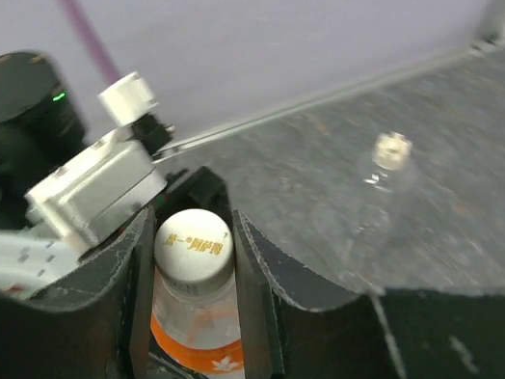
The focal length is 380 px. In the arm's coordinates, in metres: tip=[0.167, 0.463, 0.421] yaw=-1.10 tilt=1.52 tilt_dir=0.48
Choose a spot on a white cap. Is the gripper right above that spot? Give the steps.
White cap: pixel (195, 248)
Going straight down, the gripper lands at: (263, 376)
Error right in the picture ≈ 0.005 m (as if seen from straight overhead; perspective puts the point's pixel left of the landing spot)
Error up in the picture ≈ -0.024 m (as if seen from straight overhead; perspective puts the point's pixel above the landing spot)
Picture right, in the arm's axes = (cos(yaw), sin(yaw)) = (cos(-1.10), sin(-1.10)) = (0.454, -0.891)
Picture up, in the arm's axes = (-sin(yaw), cos(yaw)) = (0.891, 0.454)
Move = error right · picture right + error up · picture up = 0.005 · (0.454, -0.891) + (-0.024) · (0.891, 0.454) = (-0.019, -0.015) m
New position = tip + move = (0.167, 0.463) + (-0.019, -0.015) = (0.148, 0.448) m
Distance to move = √((-0.019)² + (-0.015)²) = 0.024 m
Lined up (within 0.02 m)? 0.024 ≥ 0.02, so no
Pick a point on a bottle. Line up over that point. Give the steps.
Bottle: pixel (387, 171)
Going straight down, the gripper lands at: (263, 376)
Error right in the picture ≈ 0.167 m
Error up in the picture ≈ 0.174 m
Picture right, in the arm's axes = (cos(yaw), sin(yaw)) = (cos(-1.10), sin(-1.10)) = (0.454, -0.891)
Picture up, in the arm's axes = (-sin(yaw), cos(yaw)) = (0.891, 0.454)
Move = error right · picture right + error up · picture up = 0.167 · (0.454, -0.891) + 0.174 · (0.891, 0.454) = (0.231, -0.070) m
New position = tip + move = (0.167, 0.463) + (0.231, -0.070) = (0.398, 0.393) m
Distance to move = √(0.231² + (-0.070)²) = 0.241 m
Already lined up (within 0.02 m)? 0.241 ≥ 0.02, so no
